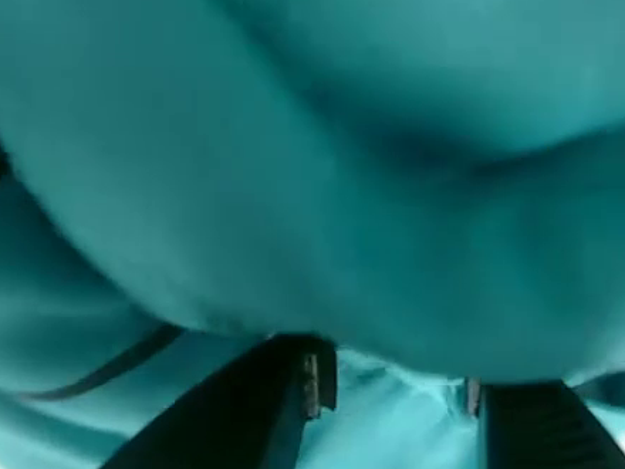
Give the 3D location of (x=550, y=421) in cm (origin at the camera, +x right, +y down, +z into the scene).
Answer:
(3.8, 3.0, 9.9)

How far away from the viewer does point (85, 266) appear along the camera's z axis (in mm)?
131

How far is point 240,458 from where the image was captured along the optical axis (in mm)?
93

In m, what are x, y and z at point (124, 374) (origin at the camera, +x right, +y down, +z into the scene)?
(-0.039, 0.029, 0.137)

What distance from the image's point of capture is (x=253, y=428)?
0.100 meters

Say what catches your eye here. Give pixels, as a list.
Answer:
- teal shirt (371,121)

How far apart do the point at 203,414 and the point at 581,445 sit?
0.193 feet

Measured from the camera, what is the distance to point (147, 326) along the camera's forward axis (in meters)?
0.135

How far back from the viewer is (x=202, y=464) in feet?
0.302

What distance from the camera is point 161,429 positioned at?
0.327 ft

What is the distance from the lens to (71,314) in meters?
0.134

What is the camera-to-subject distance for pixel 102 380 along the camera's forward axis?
0.453ft
